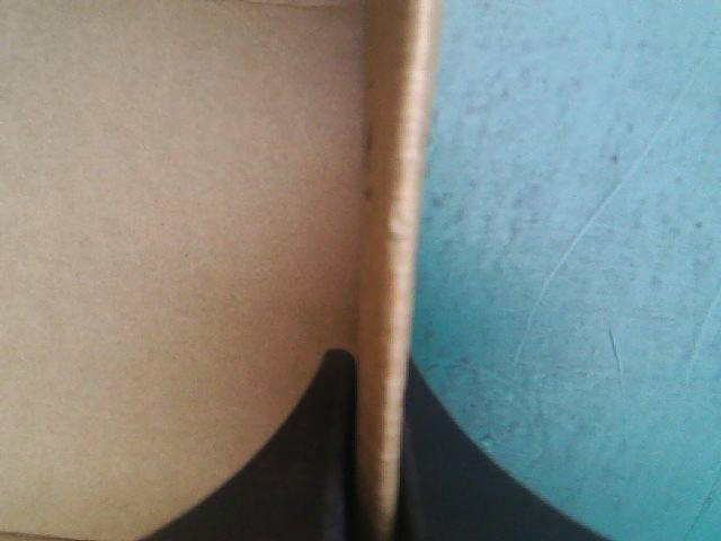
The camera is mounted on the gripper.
- estimated depth of the spot at [121, 204]: 14.9 centimetres
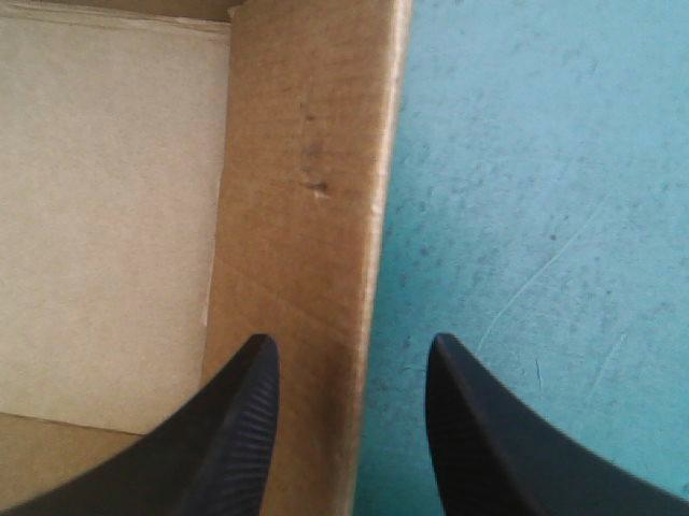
- estimated depth of the spot at [144, 291]: 22.5 centimetres
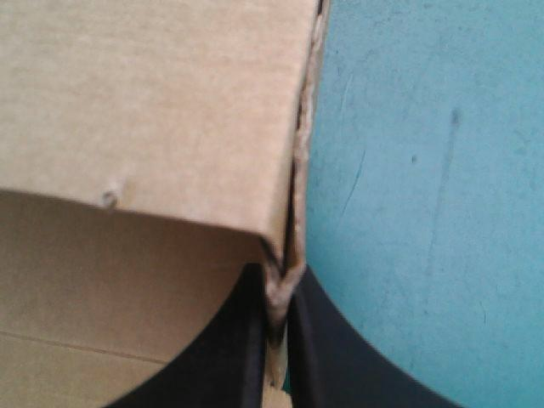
- estimated depth of the spot at [383, 239]: 26.8 centimetres
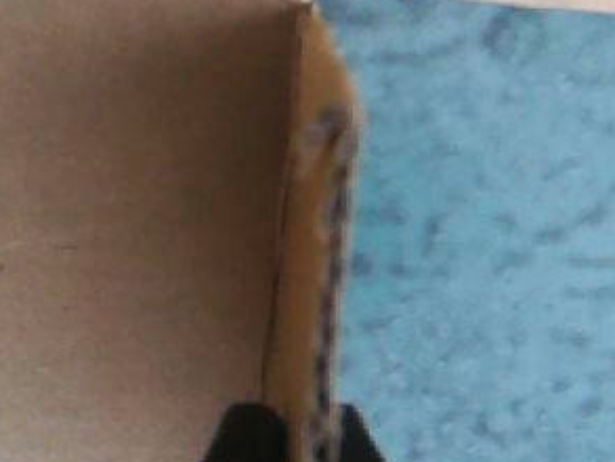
- estimated depth of the spot at [527, 433]: 17.1 centimetres
